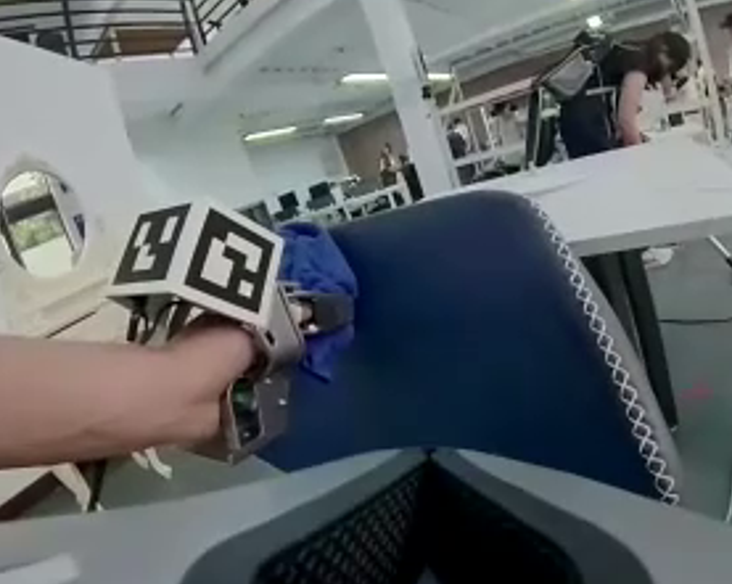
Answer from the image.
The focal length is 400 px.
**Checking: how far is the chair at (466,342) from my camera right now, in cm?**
about 29 centimetres

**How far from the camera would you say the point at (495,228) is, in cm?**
about 28 centimetres

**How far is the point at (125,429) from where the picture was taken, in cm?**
about 21 centimetres

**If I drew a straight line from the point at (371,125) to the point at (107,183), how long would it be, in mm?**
about 5045 millimetres

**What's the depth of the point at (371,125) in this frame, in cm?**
about 642 centimetres

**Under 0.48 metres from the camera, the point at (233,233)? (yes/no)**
yes

